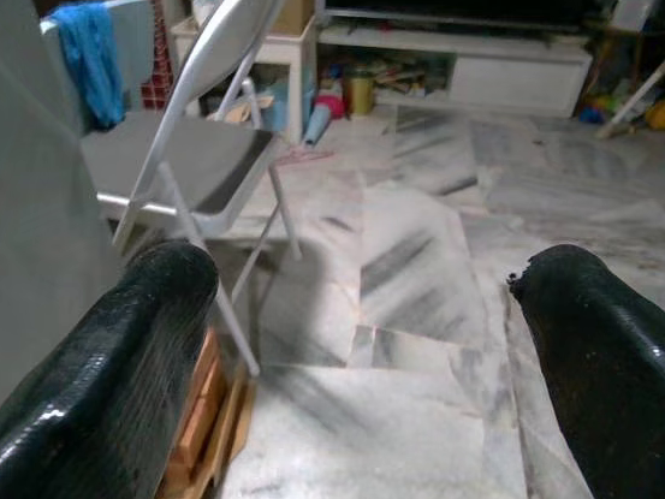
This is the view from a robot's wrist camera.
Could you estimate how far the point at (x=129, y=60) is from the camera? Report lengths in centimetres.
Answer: 104.3
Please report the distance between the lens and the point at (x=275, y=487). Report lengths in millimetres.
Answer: 851
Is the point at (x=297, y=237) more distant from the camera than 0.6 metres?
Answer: yes
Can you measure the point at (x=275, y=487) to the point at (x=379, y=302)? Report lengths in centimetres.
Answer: 51.3
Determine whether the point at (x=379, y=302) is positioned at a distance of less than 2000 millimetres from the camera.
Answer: yes
